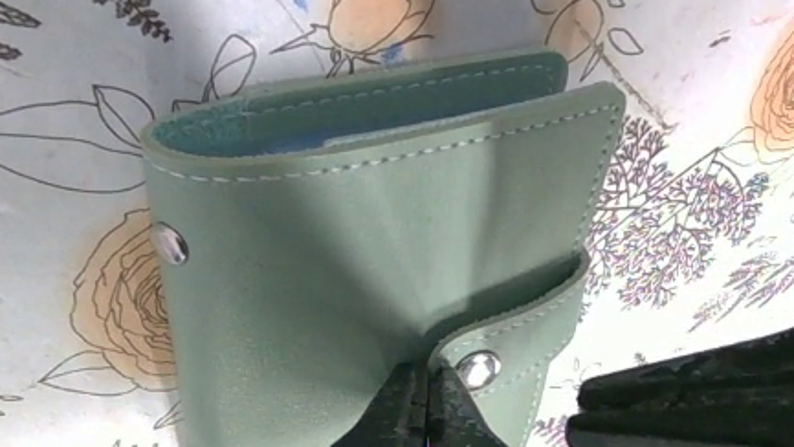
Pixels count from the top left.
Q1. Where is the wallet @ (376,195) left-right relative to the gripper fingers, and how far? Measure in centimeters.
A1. 0.7 to the left

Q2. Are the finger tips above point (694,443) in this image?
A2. yes

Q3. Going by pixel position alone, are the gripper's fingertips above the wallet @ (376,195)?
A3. no

